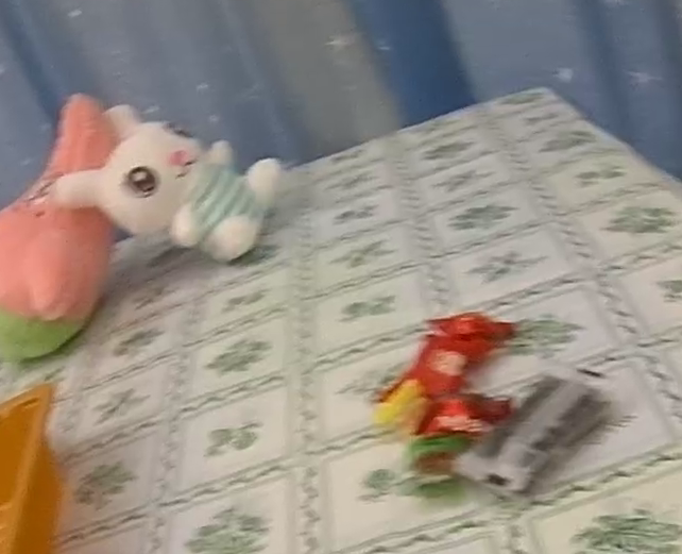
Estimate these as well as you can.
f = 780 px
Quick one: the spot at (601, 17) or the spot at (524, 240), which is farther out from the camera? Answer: the spot at (601, 17)
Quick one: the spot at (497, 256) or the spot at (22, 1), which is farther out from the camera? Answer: the spot at (22, 1)
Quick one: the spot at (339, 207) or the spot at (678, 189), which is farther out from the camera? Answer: the spot at (339, 207)
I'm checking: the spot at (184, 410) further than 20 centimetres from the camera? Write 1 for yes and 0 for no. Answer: 1
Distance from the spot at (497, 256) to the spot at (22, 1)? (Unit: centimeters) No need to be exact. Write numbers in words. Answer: eighty-one centimetres
